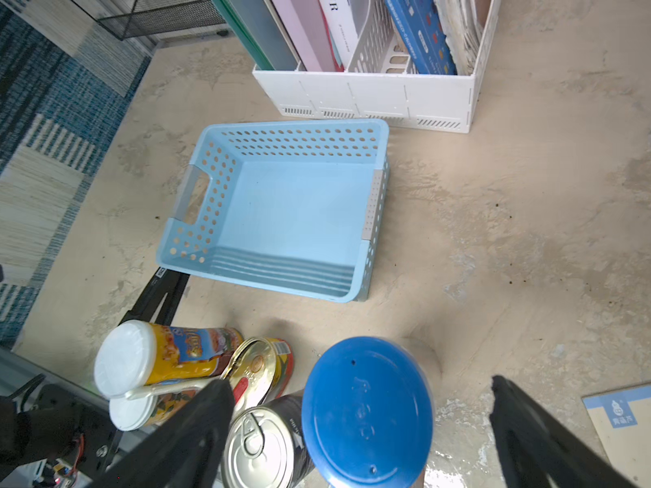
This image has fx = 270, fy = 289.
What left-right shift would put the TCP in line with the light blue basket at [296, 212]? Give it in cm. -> Left 10.5 centimeters
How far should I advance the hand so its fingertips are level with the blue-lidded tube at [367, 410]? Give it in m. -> Roughly 0.024 meters
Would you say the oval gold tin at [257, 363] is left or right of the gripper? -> Left
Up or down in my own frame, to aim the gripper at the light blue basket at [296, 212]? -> Down
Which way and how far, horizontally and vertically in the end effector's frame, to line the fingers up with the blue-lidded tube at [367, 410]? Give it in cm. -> Right 0.3 centimeters, down 4.3 centimeters
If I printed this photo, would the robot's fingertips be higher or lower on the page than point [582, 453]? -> Higher
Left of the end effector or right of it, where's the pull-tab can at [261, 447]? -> Left
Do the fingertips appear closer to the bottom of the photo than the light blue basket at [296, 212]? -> Yes
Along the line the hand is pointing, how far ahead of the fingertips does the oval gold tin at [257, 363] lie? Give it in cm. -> Roughly 17.4 centimeters
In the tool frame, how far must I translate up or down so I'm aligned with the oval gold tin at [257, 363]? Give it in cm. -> Down 18.6 centimeters
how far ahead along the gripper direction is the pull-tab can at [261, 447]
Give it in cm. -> Roughly 7.5 centimeters
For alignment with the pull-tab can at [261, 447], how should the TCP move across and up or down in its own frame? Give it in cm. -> Left 8.7 centimeters, down 16.8 centimeters
